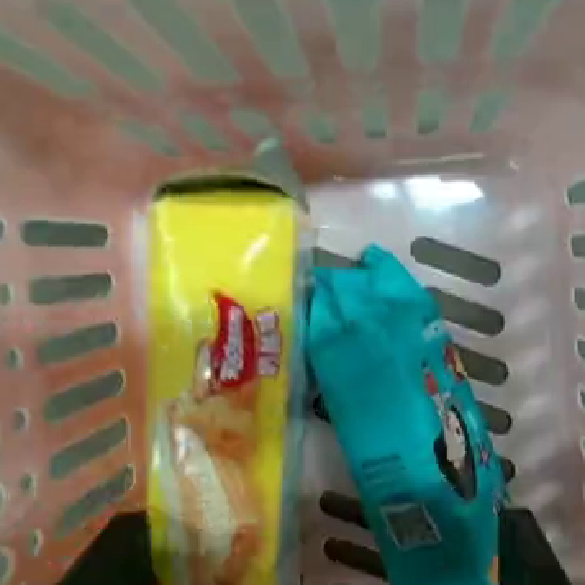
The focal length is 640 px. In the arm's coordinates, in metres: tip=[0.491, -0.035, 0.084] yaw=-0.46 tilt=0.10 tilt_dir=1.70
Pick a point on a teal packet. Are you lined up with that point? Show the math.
Teal packet: pixel (410, 441)
Spot straight below the gripper: (343, 469)
Error right in the image ≈ 0.020 m
Error up in the image ≈ 0.011 m
Image right, in the arm's axes = (cos(yaw), sin(yaw)) = (cos(-0.46), sin(-0.46)) = (0.896, -0.444)
Image up, in the arm's axes = (-sin(yaw), cos(yaw)) = (0.444, 0.896)
Move = error right × image right + error up × image up = 0.020 × (0.896, -0.444) + 0.011 × (0.444, 0.896) = (0.023, 0.001) m
Target = tip + move = (0.491, -0.035) + (0.023, 0.001) = (0.514, -0.034) m
Length of the move = √(0.023² + 0.001²) = 0.023 m
Lined up (within 0.02 m)? 0.023 ≥ 0.02, so no
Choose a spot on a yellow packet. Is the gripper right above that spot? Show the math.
Yellow packet: pixel (225, 441)
Spot straight below the gripper: (343, 469)
Error right in the image ≈ -0.020 m
Error up in the image ≈ 0.023 m
Image right, in the arm's axes = (cos(yaw), sin(yaw)) = (cos(-0.46), sin(-0.46)) = (0.896, -0.444)
Image up, in the arm's axes = (-sin(yaw), cos(yaw)) = (0.444, 0.896)
Move = error right × image right + error up × image up = -0.020 × (0.896, -0.444) + 0.023 × (0.444, 0.896) = (-0.008, 0.029) m
Target = tip + move = (0.491, -0.035) + (-0.008, 0.029) = (0.483, -0.006) m
Length of the move = √((-0.008)² + 0.029²) = 0.030 m
Lined up (within 0.02 m)? 0.030 ≥ 0.02, so no
